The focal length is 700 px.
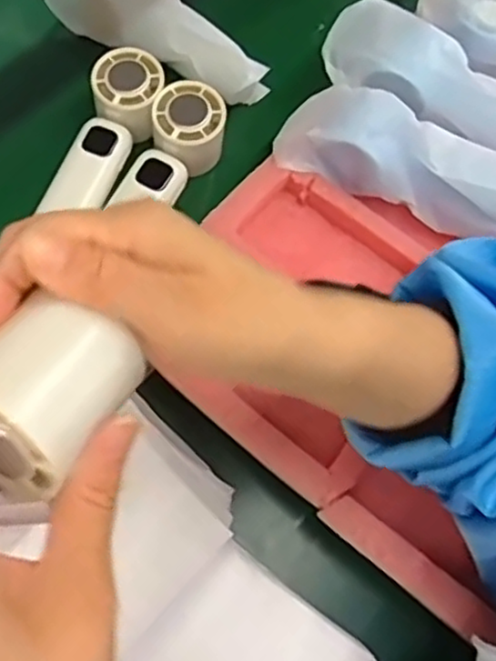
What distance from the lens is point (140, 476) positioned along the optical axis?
415mm

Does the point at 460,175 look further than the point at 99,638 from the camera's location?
Yes

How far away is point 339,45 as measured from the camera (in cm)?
51.2

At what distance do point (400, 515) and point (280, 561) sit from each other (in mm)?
74

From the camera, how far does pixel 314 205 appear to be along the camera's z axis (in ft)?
1.661

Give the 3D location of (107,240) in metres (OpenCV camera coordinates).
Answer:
(-0.049, -0.032, 0.241)

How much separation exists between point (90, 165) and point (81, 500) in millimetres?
307

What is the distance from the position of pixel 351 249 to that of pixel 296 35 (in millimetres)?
247

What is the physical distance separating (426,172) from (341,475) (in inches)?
8.10

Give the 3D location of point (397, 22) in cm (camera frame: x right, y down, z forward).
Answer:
(11.5, -23.6, 51.6)

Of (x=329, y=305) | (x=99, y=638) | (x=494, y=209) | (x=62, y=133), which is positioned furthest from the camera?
(x=62, y=133)

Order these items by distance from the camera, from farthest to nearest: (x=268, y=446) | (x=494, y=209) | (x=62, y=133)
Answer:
(x=62, y=133) > (x=494, y=209) > (x=268, y=446)

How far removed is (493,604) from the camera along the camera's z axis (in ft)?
1.357

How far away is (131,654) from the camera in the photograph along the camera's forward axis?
398 millimetres

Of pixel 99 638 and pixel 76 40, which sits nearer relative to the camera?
pixel 99 638

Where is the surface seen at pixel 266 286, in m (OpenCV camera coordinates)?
(0.006, -0.017, 0.258)

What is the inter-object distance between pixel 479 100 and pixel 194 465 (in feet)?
1.047

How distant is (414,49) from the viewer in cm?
49.9

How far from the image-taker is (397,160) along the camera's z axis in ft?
1.562

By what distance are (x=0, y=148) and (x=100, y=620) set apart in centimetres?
41.8

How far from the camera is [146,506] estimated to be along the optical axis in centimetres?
41.3

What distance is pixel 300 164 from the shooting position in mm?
498

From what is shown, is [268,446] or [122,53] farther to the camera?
[122,53]
